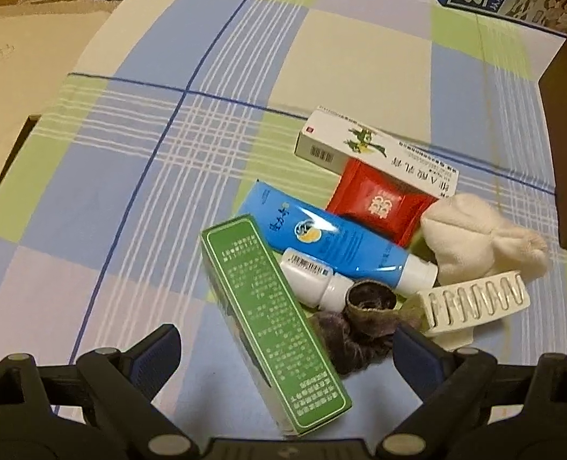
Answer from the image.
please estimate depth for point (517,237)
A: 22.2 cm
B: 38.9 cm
A
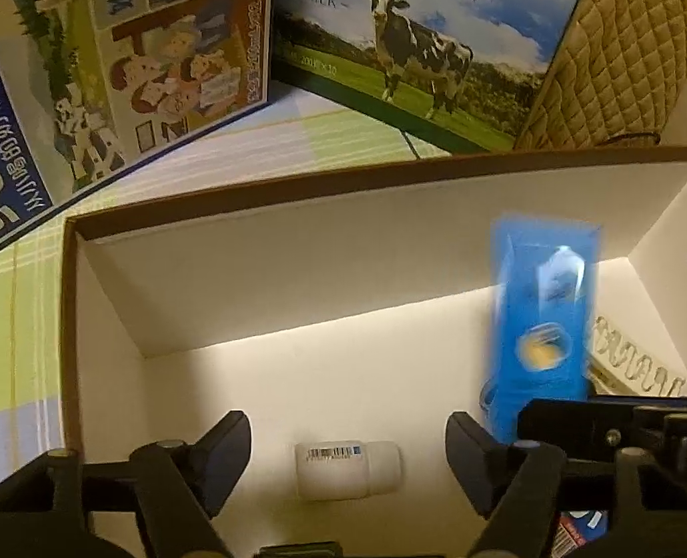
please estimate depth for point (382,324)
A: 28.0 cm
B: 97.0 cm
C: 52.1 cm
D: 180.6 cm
A
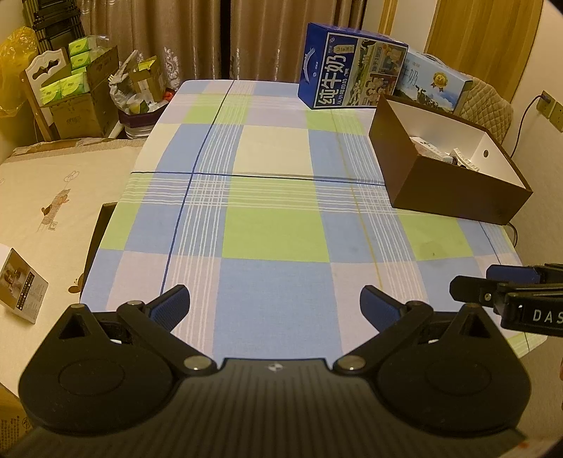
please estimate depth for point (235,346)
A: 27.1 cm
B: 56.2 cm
A
